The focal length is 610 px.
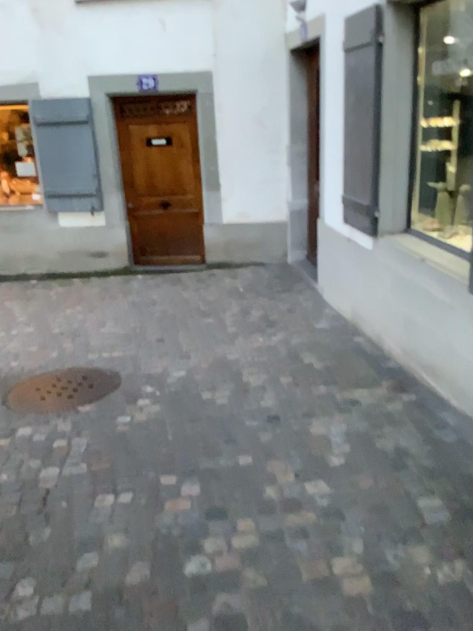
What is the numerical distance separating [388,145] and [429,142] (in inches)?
11.3

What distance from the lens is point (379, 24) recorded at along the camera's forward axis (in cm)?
366

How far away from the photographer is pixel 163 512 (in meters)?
2.50

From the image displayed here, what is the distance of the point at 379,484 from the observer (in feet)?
8.37

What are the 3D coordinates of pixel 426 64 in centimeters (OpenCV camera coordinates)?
(120, -159, 378)

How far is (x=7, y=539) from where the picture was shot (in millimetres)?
2439

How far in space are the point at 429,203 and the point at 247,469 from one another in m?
2.28

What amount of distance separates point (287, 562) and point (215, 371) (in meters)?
1.97

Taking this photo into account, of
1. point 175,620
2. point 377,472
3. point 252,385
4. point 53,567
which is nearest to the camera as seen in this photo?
point 175,620

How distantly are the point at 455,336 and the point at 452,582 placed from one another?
138 centimetres

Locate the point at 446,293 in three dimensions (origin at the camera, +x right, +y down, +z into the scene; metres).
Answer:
(1.08, -0.11, 3.12)

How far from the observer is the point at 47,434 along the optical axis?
11.0 ft

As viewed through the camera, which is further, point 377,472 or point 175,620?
point 377,472

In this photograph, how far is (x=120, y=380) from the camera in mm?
4036

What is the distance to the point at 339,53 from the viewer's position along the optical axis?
430cm

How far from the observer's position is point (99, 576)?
2.17 meters

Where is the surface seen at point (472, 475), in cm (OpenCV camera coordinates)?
(98, 66, 255)

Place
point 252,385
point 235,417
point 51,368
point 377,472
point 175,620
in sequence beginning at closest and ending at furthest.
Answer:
point 175,620, point 377,472, point 235,417, point 252,385, point 51,368

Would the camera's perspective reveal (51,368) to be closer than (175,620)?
No

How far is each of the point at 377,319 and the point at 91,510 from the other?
2.41 m

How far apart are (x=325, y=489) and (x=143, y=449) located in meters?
0.98

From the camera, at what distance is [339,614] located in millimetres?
1893
